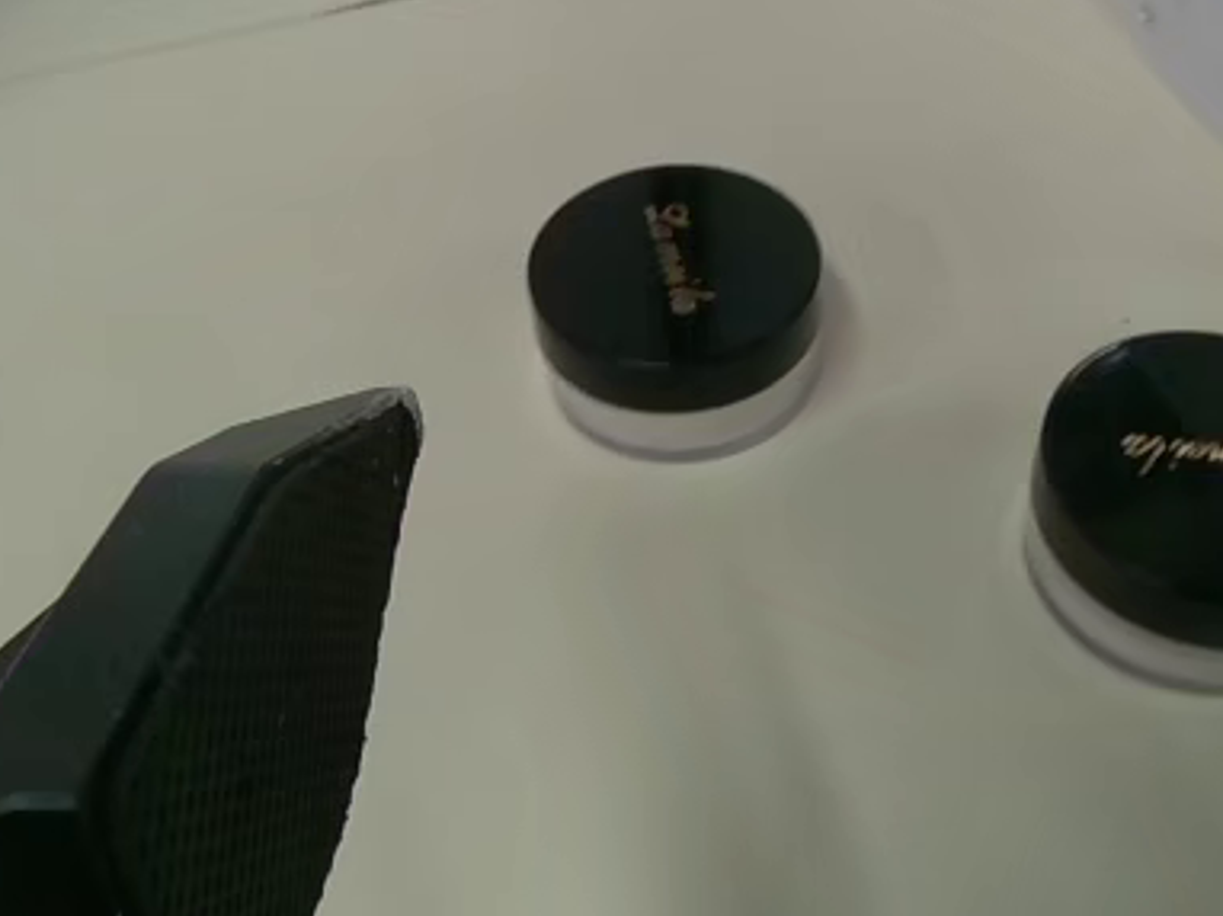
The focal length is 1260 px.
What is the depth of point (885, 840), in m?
0.171
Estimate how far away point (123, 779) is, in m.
0.057
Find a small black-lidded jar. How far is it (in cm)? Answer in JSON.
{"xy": [1157, 530], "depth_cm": 17.7}
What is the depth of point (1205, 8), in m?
0.270
